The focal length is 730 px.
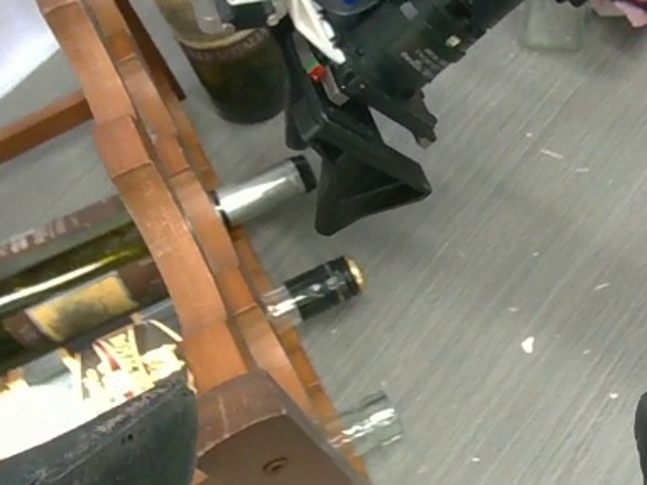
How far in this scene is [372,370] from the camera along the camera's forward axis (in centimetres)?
47.8

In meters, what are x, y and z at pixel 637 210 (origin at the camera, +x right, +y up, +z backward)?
(0.219, 0.023, -0.489)

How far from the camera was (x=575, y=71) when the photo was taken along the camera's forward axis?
563mm

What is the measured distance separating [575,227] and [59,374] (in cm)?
34.1

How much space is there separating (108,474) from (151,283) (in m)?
0.400

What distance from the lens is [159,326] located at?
44.1 cm

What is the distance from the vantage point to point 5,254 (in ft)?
1.611

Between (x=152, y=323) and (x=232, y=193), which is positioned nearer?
(x=152, y=323)

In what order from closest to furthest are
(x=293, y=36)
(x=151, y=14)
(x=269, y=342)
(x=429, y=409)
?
(x=269, y=342)
(x=293, y=36)
(x=429, y=409)
(x=151, y=14)

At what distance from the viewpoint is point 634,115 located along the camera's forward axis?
529mm

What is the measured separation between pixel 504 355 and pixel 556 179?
0.465ft

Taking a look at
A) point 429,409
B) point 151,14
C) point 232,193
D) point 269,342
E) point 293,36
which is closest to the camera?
point 269,342

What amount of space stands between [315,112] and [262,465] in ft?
0.620

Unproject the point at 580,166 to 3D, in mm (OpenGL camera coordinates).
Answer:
(187, 56, -518)

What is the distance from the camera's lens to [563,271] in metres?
0.479

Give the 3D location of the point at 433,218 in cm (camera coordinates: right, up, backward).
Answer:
(8.1, 1.7, -52.6)

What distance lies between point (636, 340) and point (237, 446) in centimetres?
33.0

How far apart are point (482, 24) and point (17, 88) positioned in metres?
0.480

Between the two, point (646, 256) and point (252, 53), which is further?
point (252, 53)

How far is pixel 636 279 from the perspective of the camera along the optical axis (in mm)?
463

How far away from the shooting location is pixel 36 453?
0.107 metres

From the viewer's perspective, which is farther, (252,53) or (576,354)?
(252,53)

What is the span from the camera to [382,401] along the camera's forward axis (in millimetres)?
420
